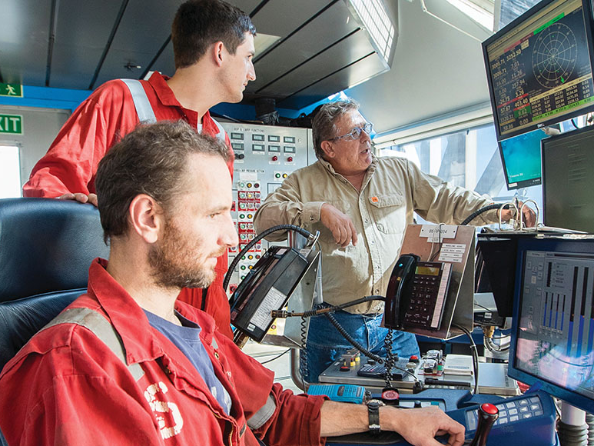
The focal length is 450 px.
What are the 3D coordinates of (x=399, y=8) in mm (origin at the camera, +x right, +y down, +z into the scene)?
(730, -1524, 3191)

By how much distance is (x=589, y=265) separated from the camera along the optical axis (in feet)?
3.00

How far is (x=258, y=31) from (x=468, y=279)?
2.46m

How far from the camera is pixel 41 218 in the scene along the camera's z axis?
0.97m

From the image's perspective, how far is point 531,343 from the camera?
1.04 meters

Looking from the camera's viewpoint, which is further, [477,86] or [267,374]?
[477,86]

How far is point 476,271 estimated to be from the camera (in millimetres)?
1207

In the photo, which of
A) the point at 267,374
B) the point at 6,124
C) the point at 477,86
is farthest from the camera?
the point at 6,124

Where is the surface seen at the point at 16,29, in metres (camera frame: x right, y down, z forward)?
(-1.74, -1.20, 2.86)

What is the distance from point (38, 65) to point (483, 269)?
3677 mm

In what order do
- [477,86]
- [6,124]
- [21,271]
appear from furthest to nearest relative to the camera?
[6,124]
[477,86]
[21,271]

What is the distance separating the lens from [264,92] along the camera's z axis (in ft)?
14.5

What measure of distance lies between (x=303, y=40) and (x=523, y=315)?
2603 millimetres

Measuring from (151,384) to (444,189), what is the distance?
1.47m

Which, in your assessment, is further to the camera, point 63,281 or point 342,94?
point 342,94

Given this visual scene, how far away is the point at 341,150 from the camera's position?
1.97m

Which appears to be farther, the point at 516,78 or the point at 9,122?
the point at 9,122

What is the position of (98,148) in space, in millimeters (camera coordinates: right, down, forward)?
(-643, -244, 1491)

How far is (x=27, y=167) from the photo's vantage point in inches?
164

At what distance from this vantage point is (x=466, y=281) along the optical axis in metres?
1.12

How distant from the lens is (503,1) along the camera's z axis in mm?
2034

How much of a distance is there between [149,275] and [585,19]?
1.30m

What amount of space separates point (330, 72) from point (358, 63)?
34cm
